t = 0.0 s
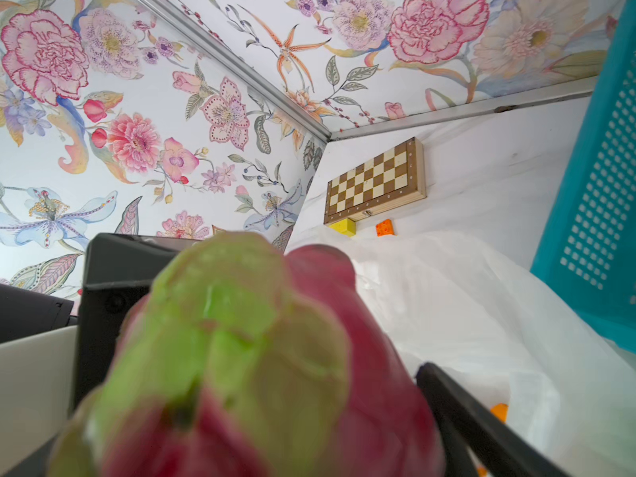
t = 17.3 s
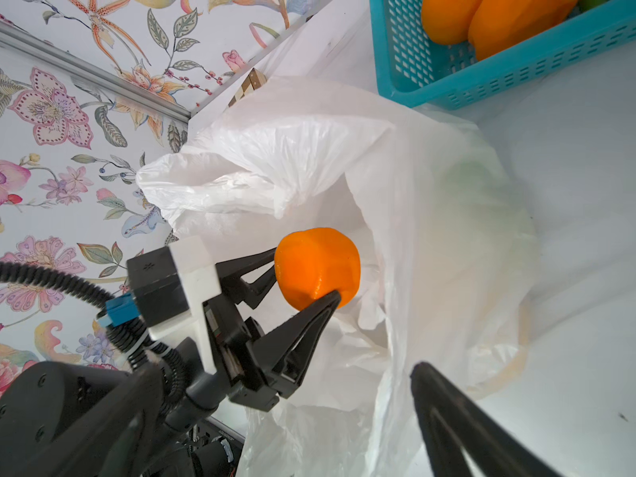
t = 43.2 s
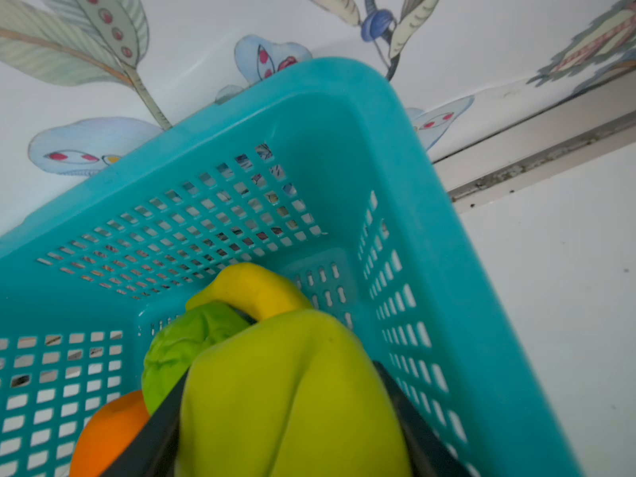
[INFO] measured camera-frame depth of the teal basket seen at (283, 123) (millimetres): 107
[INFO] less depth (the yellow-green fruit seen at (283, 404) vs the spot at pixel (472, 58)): yellow-green fruit seen at (283, 404)
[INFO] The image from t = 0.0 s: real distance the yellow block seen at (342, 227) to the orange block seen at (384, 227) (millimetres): 99
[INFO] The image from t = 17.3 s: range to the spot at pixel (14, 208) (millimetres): 477
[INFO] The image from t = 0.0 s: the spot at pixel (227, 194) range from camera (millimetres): 750
